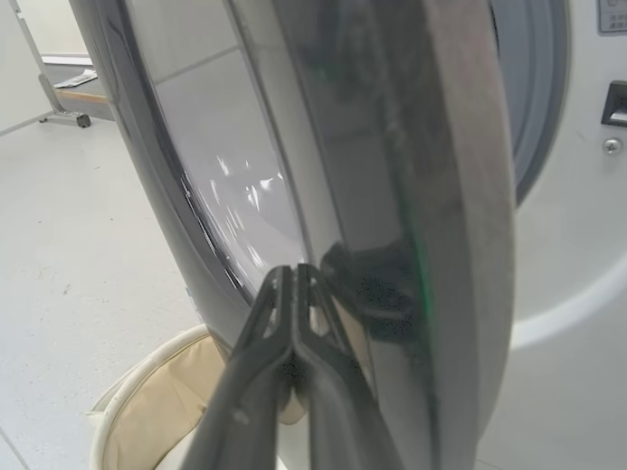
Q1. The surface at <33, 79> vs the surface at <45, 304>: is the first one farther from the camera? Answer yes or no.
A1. yes

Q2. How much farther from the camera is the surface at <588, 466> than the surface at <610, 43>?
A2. approximately 5.4 in

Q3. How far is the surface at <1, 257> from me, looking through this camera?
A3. approximately 44.7 in

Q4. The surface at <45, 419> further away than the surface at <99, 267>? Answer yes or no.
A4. no

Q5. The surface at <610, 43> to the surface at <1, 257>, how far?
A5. approximately 53.1 in

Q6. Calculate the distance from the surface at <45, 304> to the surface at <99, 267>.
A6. approximately 5.5 in

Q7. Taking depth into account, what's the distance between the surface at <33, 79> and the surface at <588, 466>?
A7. approximately 92.7 in

